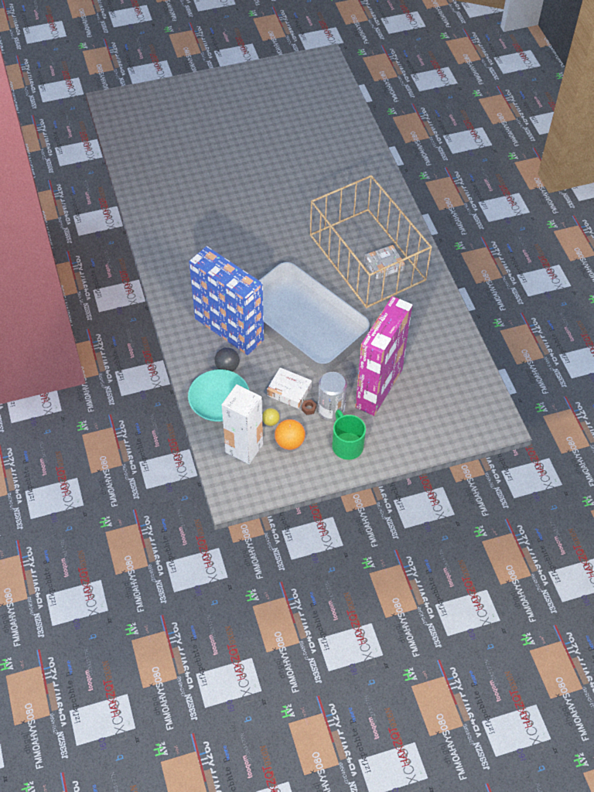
How far away does pixel (336, 55) sit from the point where this was shot?
[A] 6.7 metres
[B] 3.5 metres
B
Tell me how far into the scene the ball at (271, 417) sits, measured from the camera.
[A] 1.4 metres
[B] 2.7 metres
B
Between the box at (243, 424) and the ball at (271, 417), what's the distance? A rough figure will do.
0.2 metres
Between pixel (285, 267) and the box at (243, 424), which is further from where the shot was taken?
[A] the box at (243, 424)
[B] pixel (285, 267)
B
Need depth of pixel (209, 387) from the camera.
[A] 2.8 metres
[B] 5.5 metres
A
Distance of pixel (299, 376) from the lens?
[A] 1.3 metres
[B] 0.3 metres
[C] 0.6 metres
[D] 2.8 metres
D
What's the distance from my viewpoint to pixel (319, 286)?
[A] 15.2 metres
[B] 8.8 metres
[C] 5.1 metres
[D] 3.0 metres
D
